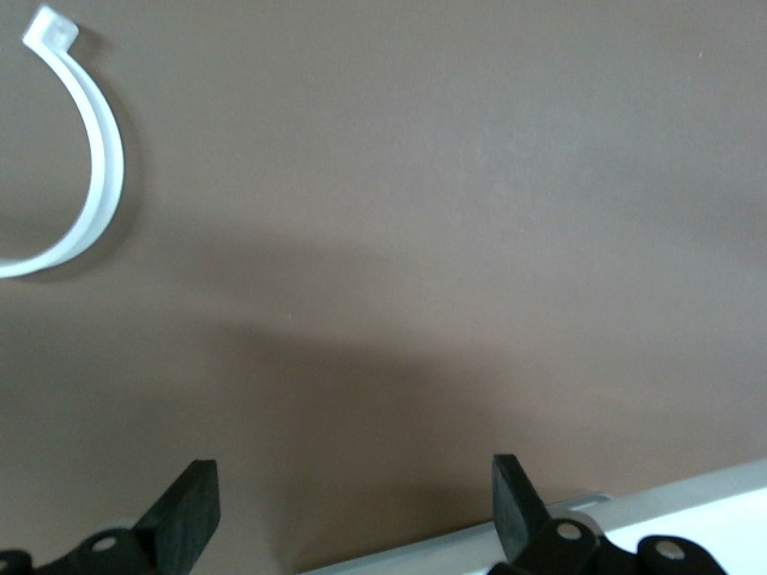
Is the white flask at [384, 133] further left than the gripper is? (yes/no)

I'd need a view that shows the white flask, and this one doesn't.

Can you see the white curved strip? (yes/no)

yes

